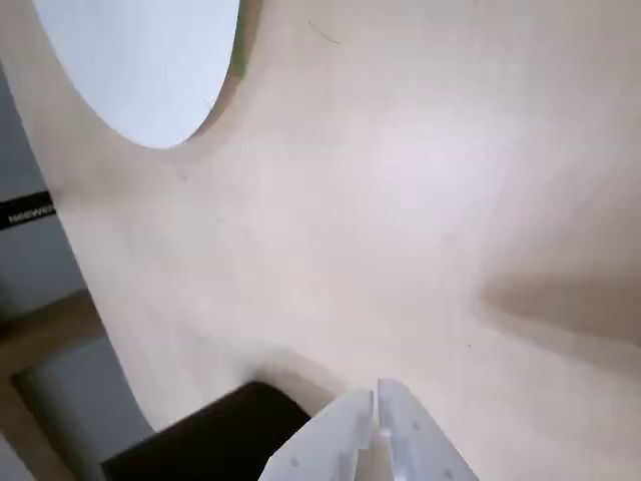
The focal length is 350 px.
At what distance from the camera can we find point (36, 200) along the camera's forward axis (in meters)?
0.233

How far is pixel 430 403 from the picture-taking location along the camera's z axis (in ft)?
0.312

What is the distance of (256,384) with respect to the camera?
15.7 centimetres
